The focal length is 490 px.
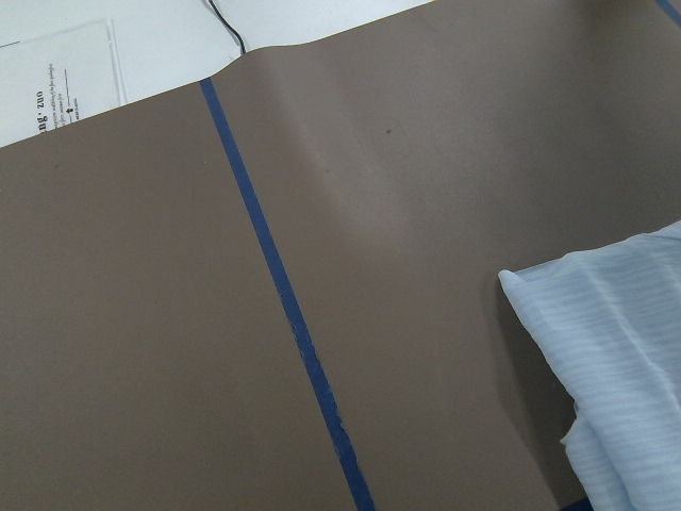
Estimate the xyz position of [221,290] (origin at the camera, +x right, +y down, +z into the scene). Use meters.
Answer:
(-0.083, 0.022, 0.343)

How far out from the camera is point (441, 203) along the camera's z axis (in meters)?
0.362

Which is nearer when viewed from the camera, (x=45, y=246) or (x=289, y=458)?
(x=289, y=458)

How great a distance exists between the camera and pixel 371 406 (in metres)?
0.306

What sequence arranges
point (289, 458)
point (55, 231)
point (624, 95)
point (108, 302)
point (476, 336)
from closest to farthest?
1. point (289, 458)
2. point (476, 336)
3. point (108, 302)
4. point (55, 231)
5. point (624, 95)

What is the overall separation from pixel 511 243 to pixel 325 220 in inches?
5.22

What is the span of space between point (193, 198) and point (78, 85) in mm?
309

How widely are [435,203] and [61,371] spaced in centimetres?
28.1

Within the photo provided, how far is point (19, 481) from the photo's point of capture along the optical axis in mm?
299

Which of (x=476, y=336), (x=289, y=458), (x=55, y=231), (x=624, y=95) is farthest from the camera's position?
(x=624, y=95)

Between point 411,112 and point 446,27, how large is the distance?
0.328 ft

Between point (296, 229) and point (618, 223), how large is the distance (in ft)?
0.750

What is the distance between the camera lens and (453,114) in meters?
0.395

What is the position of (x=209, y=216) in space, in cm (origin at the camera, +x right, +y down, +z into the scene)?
(-9.8, -3.1, 36.8)

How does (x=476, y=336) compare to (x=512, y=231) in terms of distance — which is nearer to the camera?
(x=476, y=336)

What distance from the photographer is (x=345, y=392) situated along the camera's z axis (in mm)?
310

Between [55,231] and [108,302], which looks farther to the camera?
[55,231]

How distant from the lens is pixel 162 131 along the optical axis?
0.403m

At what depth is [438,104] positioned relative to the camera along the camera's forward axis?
0.400 metres

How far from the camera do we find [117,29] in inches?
23.72

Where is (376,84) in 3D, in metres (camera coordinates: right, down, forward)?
(0.029, -0.145, 0.412)

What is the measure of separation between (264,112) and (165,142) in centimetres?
8.3

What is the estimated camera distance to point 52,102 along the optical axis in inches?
21.92
